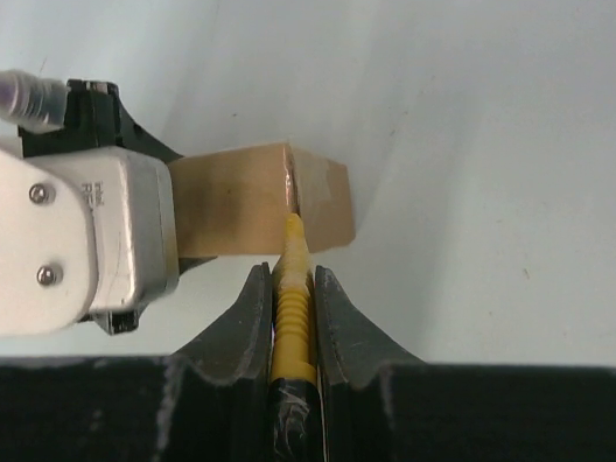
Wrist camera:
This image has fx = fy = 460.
Where in the image can you see the yellow utility knife? -> column 293, row 316
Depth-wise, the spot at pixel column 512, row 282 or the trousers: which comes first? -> Not in frame
Looking at this photo, what's the depth of the spot at pixel column 75, row 190? I need it in centimeters. -> 11.2cm
Work out how far the spot at pixel column 420, row 0 is from the camera's viewpoint. I need it in centimeters. -> 31.8cm
